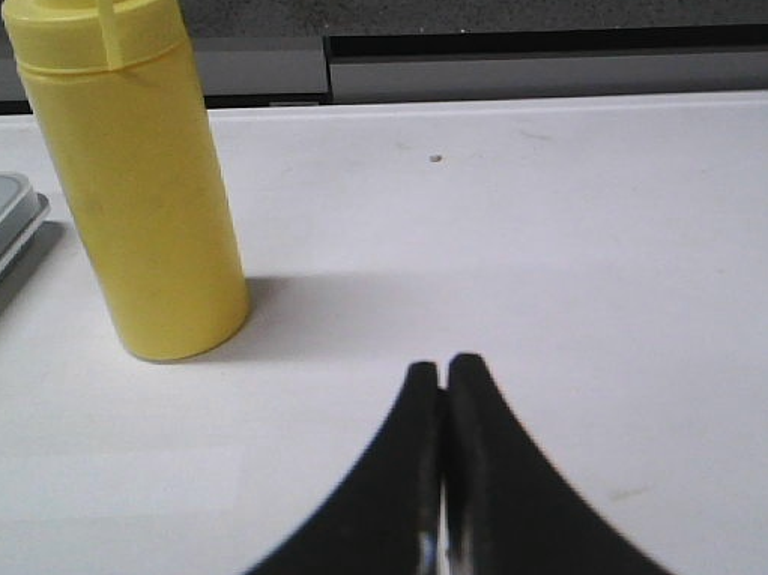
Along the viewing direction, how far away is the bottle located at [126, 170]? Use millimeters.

It's about 286 mm away.

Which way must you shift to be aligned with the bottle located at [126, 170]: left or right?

left

